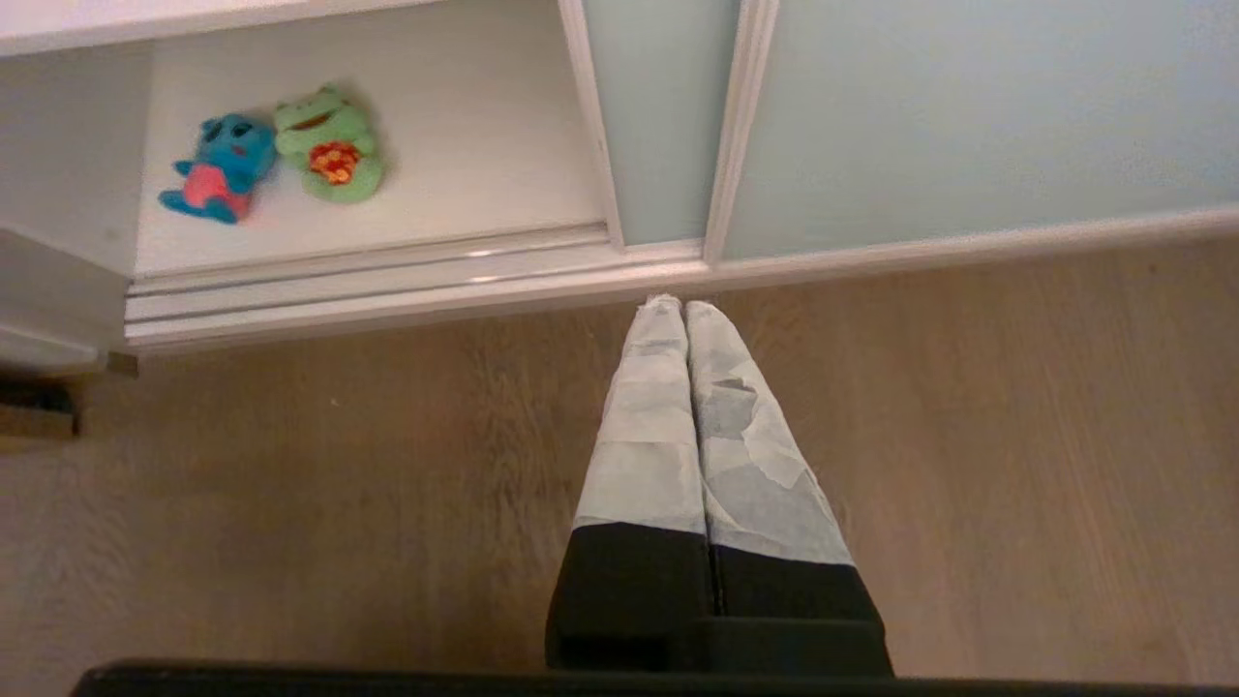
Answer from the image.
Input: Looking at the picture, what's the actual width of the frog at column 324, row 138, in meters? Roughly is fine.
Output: 0.13 meters.
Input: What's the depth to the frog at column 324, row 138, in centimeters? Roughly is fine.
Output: 92 centimeters.
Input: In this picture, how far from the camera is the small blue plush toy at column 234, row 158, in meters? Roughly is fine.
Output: 0.91 meters.
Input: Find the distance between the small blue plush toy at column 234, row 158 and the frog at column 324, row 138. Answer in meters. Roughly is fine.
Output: 0.14 meters.
